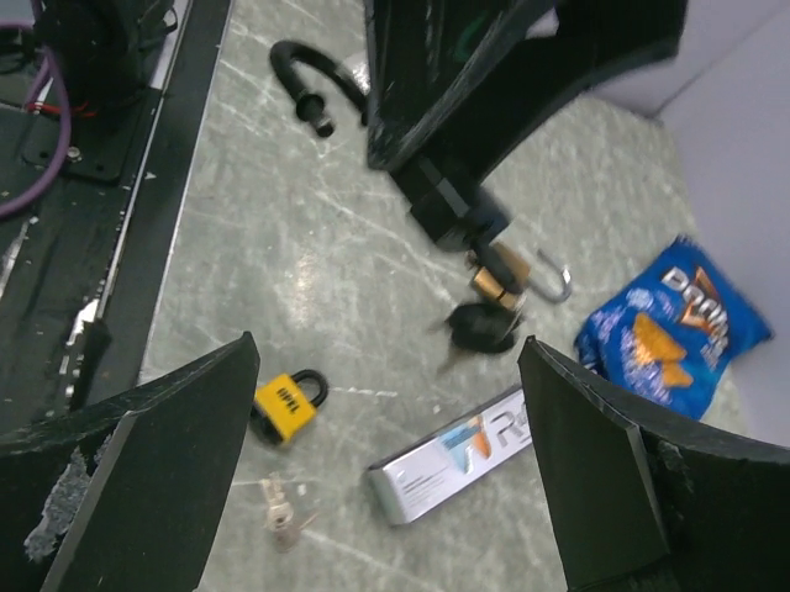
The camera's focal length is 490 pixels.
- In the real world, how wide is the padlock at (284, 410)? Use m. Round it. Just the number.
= 0.04
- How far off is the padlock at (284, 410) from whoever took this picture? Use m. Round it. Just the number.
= 0.38
